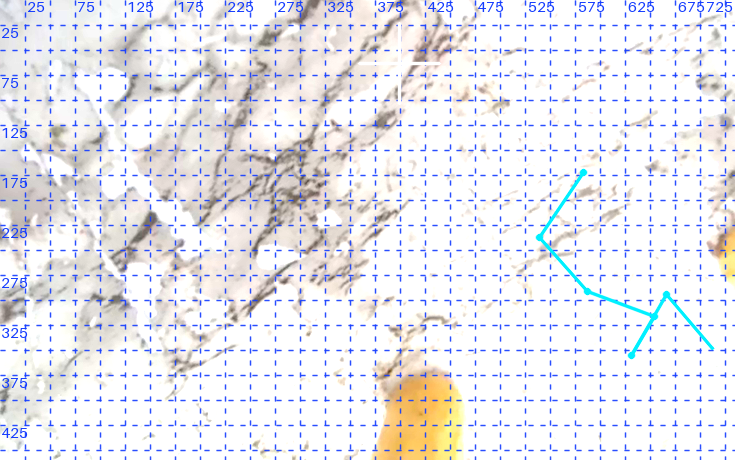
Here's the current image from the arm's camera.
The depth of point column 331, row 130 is 4.9 inches.
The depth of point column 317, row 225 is 5.1 inches.
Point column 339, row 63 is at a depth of 4.8 inches.
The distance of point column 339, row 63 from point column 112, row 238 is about 2.4 inches.
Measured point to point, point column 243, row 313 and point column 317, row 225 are 1.0 inches apart.
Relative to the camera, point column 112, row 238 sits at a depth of 5.2 inches.
